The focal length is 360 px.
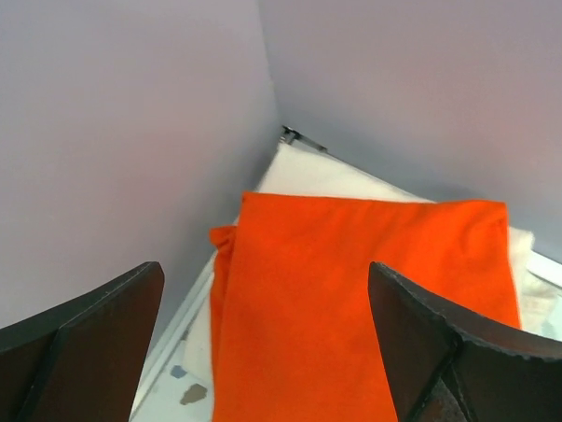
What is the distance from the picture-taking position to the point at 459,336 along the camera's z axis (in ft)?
0.249

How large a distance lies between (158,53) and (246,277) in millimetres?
187

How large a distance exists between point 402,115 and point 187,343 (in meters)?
0.264

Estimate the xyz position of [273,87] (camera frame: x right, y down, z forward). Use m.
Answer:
(-0.007, -0.124, 0.364)

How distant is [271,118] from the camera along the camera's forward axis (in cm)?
39.9

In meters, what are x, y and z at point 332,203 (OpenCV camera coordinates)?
(0.047, -0.007, 0.330)

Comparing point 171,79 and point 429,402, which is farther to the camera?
point 171,79

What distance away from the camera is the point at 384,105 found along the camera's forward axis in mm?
289

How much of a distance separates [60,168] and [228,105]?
6.18 inches

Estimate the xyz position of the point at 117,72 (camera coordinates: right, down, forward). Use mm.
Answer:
(-89, -76, 197)

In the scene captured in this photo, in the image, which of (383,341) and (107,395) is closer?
(107,395)

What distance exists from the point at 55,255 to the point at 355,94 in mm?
247

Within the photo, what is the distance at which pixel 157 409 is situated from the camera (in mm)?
334

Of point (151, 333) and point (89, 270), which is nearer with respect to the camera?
point (151, 333)

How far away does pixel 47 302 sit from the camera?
0.232 metres

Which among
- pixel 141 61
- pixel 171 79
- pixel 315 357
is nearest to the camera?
pixel 141 61

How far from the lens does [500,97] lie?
218mm

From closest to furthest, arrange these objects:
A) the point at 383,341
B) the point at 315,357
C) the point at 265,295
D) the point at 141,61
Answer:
the point at 383,341 < the point at 141,61 < the point at 315,357 < the point at 265,295

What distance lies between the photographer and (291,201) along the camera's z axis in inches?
13.13

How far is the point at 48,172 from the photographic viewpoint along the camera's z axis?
0.619ft

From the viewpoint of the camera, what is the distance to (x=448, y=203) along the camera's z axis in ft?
1.039

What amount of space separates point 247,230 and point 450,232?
176 millimetres

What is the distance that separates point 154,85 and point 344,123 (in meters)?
0.184
